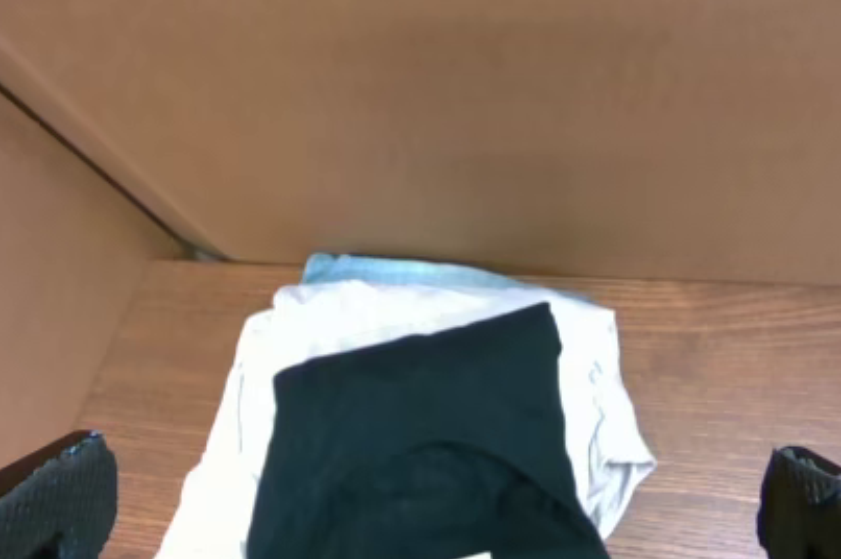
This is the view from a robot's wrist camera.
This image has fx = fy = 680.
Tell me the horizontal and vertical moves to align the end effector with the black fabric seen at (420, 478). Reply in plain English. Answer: Depth aside, aligning with the black fabric seen at (420, 478) needs a move of 1.2 centimetres to the left and 21.6 centimetres down.
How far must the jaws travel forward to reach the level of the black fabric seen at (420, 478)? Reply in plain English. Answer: Measured along the approach axis, the fingertips are short of the black fabric seen at (420, 478) by 20.6 centimetres.
